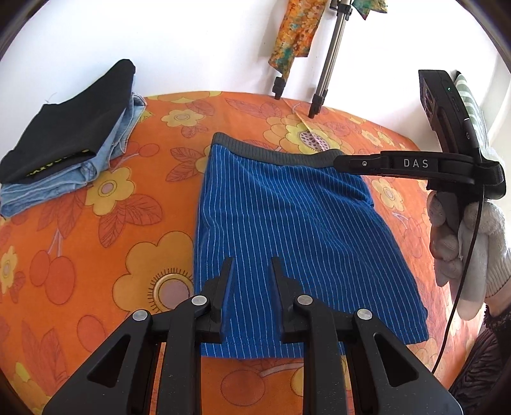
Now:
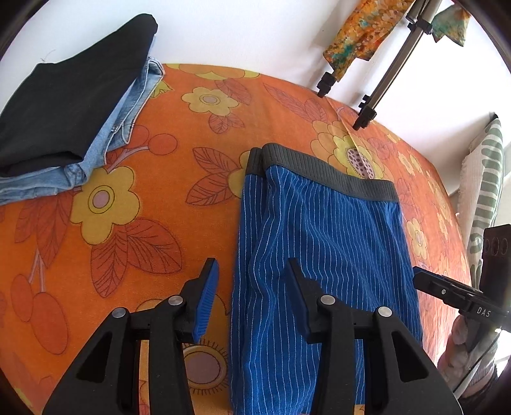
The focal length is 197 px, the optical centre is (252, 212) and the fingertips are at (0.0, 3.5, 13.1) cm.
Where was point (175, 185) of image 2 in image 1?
[158, 172]
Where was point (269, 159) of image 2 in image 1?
[213, 141]
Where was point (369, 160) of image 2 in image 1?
[324, 138]
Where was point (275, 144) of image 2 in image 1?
[218, 132]
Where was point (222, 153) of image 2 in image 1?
[191, 149]
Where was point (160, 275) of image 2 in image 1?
[147, 226]
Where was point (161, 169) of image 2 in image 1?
[148, 165]
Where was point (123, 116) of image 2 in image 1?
[119, 135]
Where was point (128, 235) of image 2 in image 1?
[126, 205]
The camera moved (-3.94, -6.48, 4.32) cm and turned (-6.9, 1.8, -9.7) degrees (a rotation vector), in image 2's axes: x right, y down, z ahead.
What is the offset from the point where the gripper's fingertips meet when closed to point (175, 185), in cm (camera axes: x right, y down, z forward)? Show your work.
Same point in image 1: (158, 172)
Lens distortion: too large to triangulate
Depth ≈ 14.6 cm
Right of the camera ≈ -6.0 cm
Down from the camera ≈ -2.1 cm
Offset = (right, down, depth) - fingertips = (-6.0, -2.1, 14.6) - (0.0, 3.5, 13.1) = (-6.0, -5.6, 1.5) cm
Between the fingers? no
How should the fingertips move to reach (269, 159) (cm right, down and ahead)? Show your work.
Same point in image 1: (213, 141)
Lens distortion: too large to triangulate
Depth ≈ 14.8 cm
Right of the camera = (x - centre x) × depth / focal length = (269 - 252) × 14.8 / 197 = 1.3 cm
Down from the camera = (y - centre y) × depth / focal length = (159 - 212) × 14.8 / 197 = -4.0 cm
Offset = (right, down, depth) - fingertips = (1.3, -4.0, 14.8) - (0.0, 3.5, 13.1) = (1.3, -7.5, 1.7) cm
Between the fingers? no
